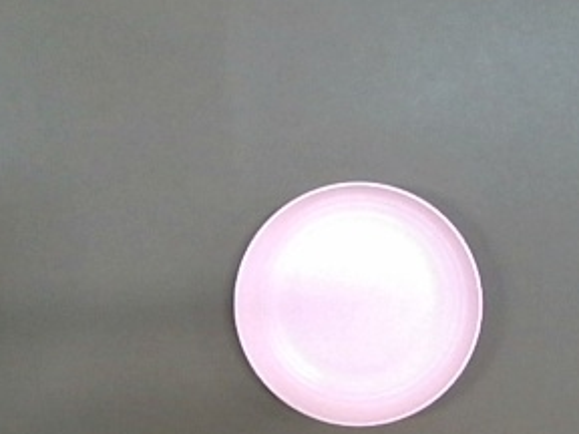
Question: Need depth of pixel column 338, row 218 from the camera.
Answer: About 620 mm.

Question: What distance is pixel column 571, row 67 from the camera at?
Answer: About 603 mm.

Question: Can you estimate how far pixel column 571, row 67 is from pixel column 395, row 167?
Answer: About 157 mm.

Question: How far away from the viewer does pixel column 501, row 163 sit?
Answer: About 612 mm.

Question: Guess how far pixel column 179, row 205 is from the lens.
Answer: About 640 mm.

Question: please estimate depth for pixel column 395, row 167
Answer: About 621 mm.

